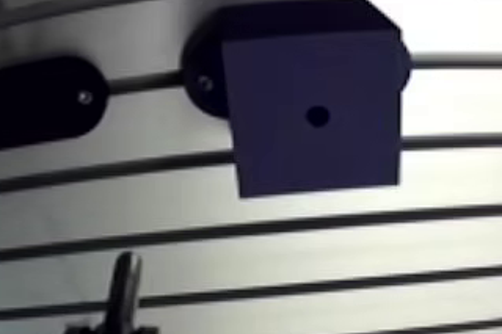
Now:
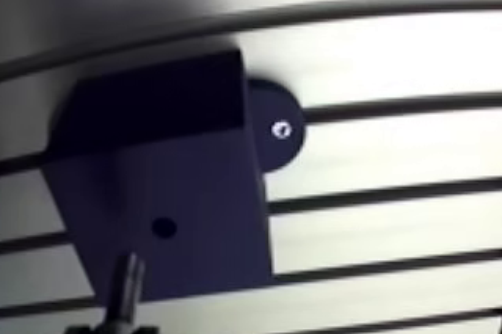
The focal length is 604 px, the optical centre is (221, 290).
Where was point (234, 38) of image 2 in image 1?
out of view
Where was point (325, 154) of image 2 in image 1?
[421, 99]
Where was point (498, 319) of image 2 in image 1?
out of view
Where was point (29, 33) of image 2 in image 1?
out of view
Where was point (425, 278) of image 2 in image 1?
[487, 226]
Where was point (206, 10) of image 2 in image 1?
out of view
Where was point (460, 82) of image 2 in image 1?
out of view
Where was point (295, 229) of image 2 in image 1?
hidden
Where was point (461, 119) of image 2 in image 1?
out of view
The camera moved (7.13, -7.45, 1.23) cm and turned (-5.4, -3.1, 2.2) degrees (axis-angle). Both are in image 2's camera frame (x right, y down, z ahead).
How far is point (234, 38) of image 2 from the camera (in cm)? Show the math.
In image 1: out of view, so can't triangulate
Depth ≈ 23.9 cm
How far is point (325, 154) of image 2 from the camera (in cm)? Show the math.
In image 1: (421, 99)
Lens distortion: too large to triangulate
Depth ≈ 28.0 cm
